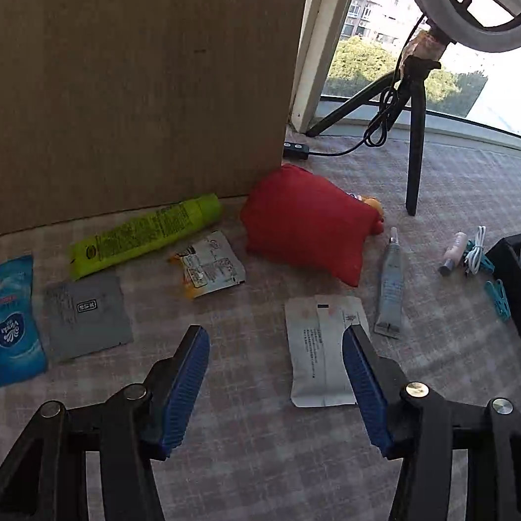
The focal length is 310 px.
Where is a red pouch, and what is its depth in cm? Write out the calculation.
Location: (306, 225)
Endpoints: (247, 197), (363, 247)
Size in pixels = sqrt((363 - 247)**2 + (247 - 197)**2) = 126 px
True size ~ 11.3 cm
Distance from the camera = focal length * true size / size in pixels = 310 * 11.3 / 126 = 27.8 cm
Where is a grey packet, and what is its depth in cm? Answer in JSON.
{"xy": [88, 317], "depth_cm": 20.8}
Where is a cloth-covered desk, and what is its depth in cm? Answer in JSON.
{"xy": [232, 460], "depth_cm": 17.9}
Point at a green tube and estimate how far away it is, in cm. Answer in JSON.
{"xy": [145, 235], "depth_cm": 25.3}
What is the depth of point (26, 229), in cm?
24.0
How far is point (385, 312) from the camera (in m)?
0.266
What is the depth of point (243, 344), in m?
0.231
